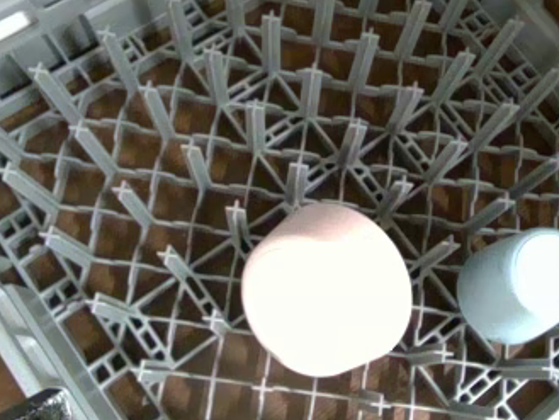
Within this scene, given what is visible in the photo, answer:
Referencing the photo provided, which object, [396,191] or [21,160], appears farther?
[21,160]

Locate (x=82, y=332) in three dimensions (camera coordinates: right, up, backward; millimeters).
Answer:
(-150, -94, -438)

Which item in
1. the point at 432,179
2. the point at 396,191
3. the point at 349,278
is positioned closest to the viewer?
the point at 349,278

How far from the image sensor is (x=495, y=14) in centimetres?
50.9

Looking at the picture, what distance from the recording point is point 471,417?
0.41 meters

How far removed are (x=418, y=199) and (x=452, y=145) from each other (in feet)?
0.22

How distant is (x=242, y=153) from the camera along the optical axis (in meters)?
0.48

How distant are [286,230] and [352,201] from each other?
0.12 meters

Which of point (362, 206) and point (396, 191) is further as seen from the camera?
point (362, 206)

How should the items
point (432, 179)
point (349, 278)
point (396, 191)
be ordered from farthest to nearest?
point (432, 179), point (396, 191), point (349, 278)

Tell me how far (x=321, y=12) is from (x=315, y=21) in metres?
0.02

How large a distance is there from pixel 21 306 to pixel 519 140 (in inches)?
16.56

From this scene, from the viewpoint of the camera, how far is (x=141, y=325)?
436 mm

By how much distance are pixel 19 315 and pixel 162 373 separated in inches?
4.18

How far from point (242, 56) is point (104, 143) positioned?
14.2 centimetres

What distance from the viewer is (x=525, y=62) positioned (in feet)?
1.66

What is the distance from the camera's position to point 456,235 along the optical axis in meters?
0.46

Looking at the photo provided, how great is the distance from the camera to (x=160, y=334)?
43.6 cm

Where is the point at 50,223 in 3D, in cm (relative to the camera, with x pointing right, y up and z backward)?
(-18.0, -1.1, -45.4)

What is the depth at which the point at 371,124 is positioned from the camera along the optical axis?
49.2cm

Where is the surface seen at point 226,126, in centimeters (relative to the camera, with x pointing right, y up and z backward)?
(-4.4, 7.2, -48.7)

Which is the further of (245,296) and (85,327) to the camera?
(85,327)

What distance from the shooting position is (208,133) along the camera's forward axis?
487mm
